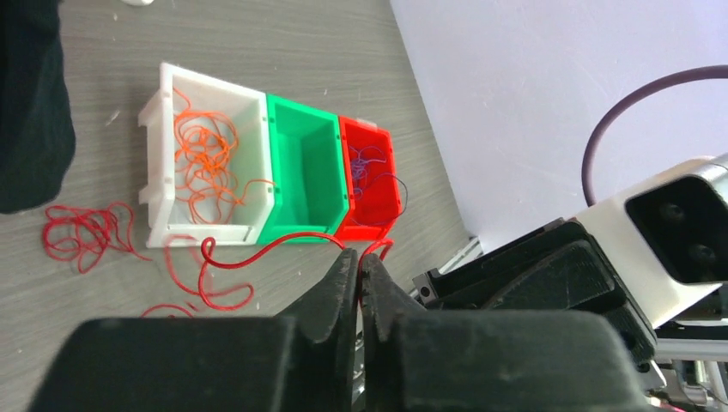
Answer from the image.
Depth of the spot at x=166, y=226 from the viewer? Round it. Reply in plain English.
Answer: Relative to the camera, the spot at x=166, y=226 sits at a depth of 0.37 metres.
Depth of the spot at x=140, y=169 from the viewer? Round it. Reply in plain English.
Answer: Relative to the camera, the spot at x=140, y=169 sits at a depth of 0.41 metres.
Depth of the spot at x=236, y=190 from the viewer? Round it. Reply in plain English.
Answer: Relative to the camera, the spot at x=236, y=190 sits at a depth of 0.47 metres.
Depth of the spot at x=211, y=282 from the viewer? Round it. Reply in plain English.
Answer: Relative to the camera, the spot at x=211, y=282 sits at a depth of 0.44 metres.
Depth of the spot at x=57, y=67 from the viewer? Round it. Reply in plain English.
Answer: Relative to the camera, the spot at x=57, y=67 sits at a depth of 0.17 metres.
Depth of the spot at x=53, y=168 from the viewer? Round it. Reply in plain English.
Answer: Relative to the camera, the spot at x=53, y=168 sits at a depth of 0.23 metres.
